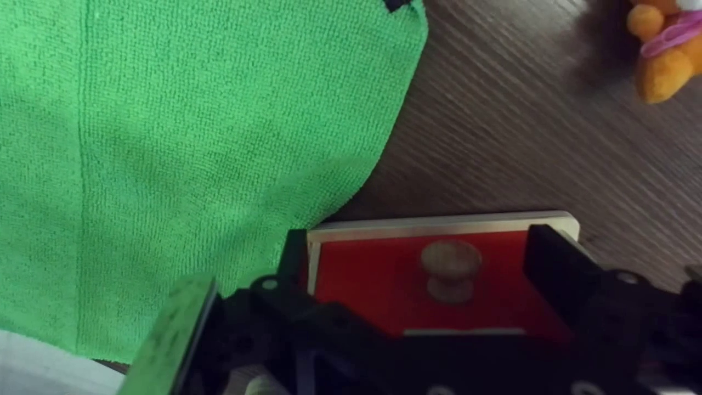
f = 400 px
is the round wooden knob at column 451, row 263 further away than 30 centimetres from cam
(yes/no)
No
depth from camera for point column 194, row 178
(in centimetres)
20.8 centimetres
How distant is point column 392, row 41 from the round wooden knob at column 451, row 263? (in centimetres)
10.1 centimetres
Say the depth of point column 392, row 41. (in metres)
0.178 metres
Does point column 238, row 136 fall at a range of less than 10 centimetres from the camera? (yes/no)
No
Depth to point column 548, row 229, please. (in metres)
0.152 metres
